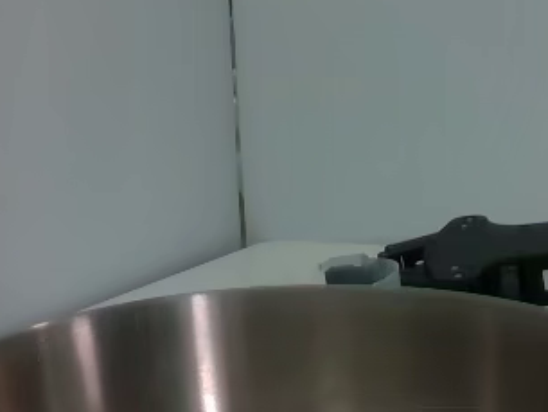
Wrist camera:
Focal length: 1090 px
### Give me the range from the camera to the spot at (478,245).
19.4 inches.

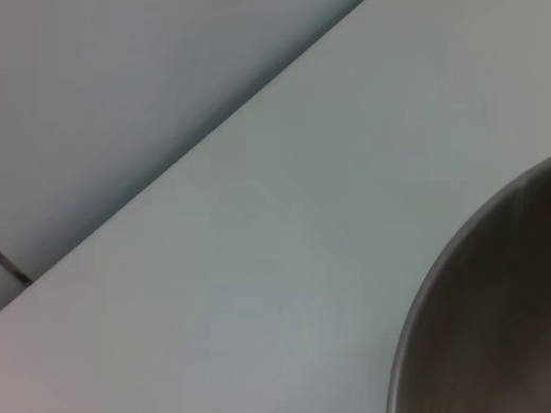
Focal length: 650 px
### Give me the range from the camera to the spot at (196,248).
12.7 inches.

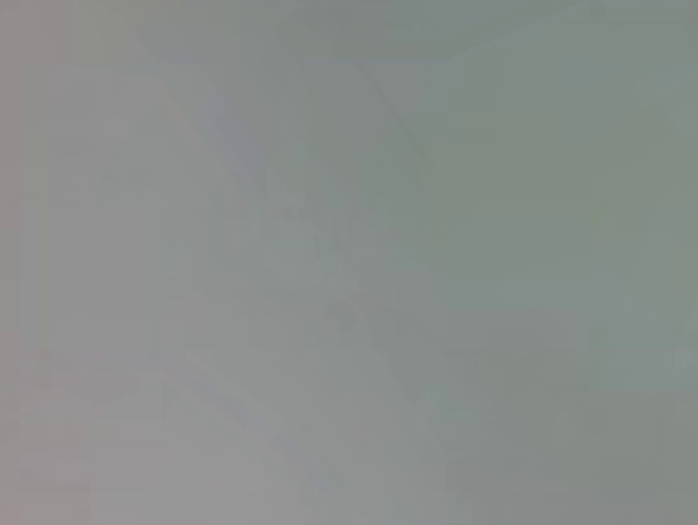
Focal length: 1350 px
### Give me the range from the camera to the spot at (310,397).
12.7 inches.

